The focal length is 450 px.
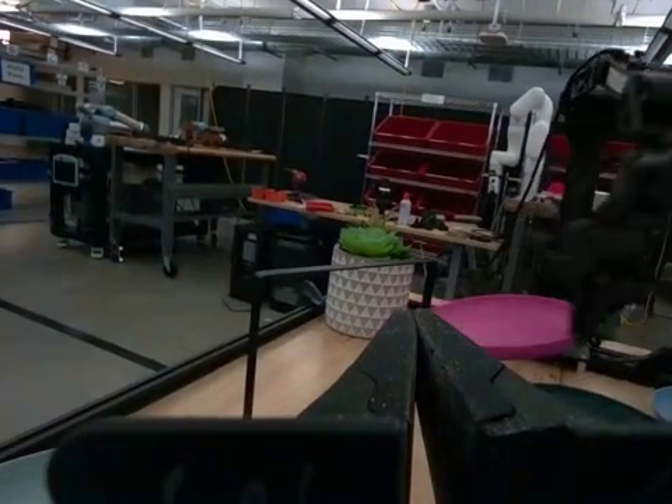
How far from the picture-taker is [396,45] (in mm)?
4454

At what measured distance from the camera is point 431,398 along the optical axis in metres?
0.083

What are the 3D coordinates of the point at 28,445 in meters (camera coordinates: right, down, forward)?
(-0.242, 0.153, 0.378)

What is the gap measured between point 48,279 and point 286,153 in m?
2.102

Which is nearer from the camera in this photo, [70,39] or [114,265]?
[114,265]

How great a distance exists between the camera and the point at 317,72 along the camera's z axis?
473.9 cm

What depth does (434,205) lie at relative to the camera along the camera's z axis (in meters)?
3.461

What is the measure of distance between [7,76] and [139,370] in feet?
11.299

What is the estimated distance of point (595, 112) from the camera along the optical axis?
2.003 ft

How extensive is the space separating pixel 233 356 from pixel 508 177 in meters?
2.056

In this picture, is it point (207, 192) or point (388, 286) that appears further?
point (207, 192)

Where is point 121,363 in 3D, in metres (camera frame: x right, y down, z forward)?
(-0.956, 0.500, 2.114)

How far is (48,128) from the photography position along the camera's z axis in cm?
421.0

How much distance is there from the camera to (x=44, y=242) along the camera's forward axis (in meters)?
3.750

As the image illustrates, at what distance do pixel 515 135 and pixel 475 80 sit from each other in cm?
249.2

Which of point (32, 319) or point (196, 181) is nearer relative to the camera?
point (32, 319)

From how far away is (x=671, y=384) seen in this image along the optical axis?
59.6 cm
